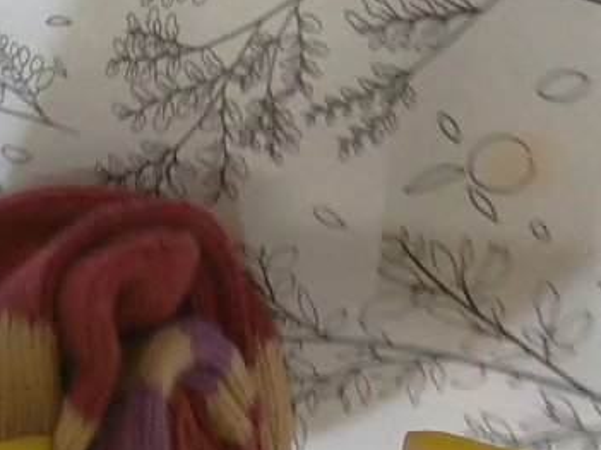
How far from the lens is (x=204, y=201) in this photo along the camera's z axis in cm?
11.7

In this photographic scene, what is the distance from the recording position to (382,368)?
11.9 cm

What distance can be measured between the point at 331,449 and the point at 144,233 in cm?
5.6

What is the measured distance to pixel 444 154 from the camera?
10.6 cm

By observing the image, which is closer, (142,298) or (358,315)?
(142,298)

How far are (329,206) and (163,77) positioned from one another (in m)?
0.036

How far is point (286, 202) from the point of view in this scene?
114 millimetres

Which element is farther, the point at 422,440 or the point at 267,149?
the point at 267,149

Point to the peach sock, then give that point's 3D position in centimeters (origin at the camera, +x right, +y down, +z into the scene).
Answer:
(132,367), at (-2.3, 2.0, 9.1)

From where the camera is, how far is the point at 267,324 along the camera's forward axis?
11.9cm

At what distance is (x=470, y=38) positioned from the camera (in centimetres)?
10.0

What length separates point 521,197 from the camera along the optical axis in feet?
0.345

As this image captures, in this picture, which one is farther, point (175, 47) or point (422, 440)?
point (175, 47)

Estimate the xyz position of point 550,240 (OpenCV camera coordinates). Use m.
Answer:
(0.038, 0.002, 0.106)

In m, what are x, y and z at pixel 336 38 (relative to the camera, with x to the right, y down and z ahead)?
(0.005, -0.029, 0.104)

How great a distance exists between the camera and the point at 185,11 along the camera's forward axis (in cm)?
10.8

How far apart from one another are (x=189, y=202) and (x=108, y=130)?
2.0cm

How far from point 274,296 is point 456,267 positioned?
31mm
